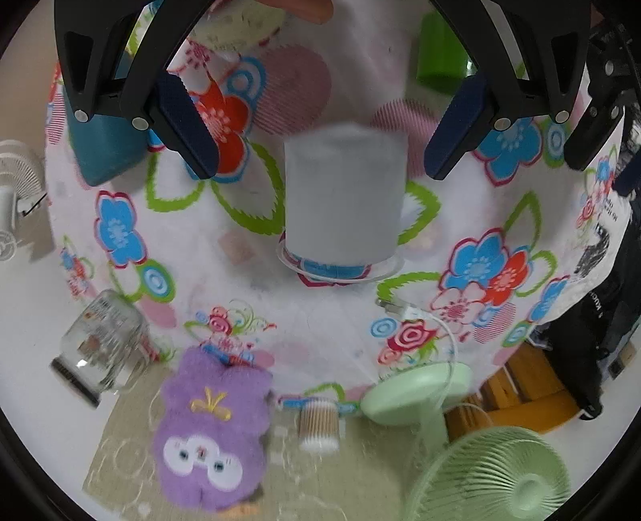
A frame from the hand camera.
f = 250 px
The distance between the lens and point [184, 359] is 9.7 inches.
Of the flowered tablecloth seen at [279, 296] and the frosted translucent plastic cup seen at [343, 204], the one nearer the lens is the frosted translucent plastic cup.
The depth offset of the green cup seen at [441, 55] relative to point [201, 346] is -6.8 inches.
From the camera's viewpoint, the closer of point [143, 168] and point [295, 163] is point [295, 163].
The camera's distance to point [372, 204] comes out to 4.4 inches.
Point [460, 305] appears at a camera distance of 8.6 inches.
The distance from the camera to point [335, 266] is 7.9 inches.
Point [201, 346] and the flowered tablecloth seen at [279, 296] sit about 5.8 inches from each other.
